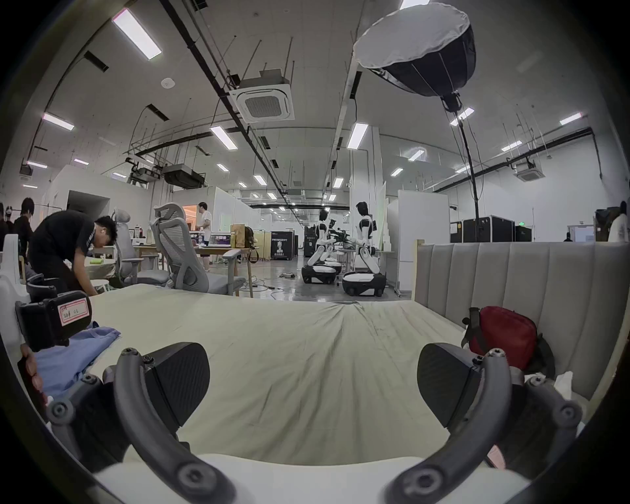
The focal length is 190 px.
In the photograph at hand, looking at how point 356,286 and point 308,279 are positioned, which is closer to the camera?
point 356,286

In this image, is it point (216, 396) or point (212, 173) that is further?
point (212, 173)

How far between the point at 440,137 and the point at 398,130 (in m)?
1.778

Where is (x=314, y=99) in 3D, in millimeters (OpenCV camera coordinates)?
(-32, -4469, 4298)

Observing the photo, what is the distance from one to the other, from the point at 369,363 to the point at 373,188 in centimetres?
615.8

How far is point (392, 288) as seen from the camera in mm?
3265

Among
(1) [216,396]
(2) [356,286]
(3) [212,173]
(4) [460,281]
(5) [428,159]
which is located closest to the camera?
(1) [216,396]

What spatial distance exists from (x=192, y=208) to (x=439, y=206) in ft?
26.758

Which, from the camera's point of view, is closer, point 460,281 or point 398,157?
point 460,281

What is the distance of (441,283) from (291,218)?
7.990 metres

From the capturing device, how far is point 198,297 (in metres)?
0.943

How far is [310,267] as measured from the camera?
149.37 inches

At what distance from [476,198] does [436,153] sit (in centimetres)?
769.0

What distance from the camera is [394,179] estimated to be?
8.193m

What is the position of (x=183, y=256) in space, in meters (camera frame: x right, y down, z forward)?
(-0.850, 0.024, 1.012)

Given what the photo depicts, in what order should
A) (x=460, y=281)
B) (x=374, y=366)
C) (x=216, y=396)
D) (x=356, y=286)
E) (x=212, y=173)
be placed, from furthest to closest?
1. (x=212, y=173)
2. (x=356, y=286)
3. (x=460, y=281)
4. (x=374, y=366)
5. (x=216, y=396)

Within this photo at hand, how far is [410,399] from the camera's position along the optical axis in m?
0.285

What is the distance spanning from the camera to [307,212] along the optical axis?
8302 mm

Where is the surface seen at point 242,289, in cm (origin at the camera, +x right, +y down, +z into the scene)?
(-129.9, 66.0, 314.4)

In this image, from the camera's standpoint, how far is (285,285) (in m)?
3.519

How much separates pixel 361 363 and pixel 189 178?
7.794 m

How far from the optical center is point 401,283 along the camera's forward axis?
9.581 feet

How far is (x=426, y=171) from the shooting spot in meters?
7.367
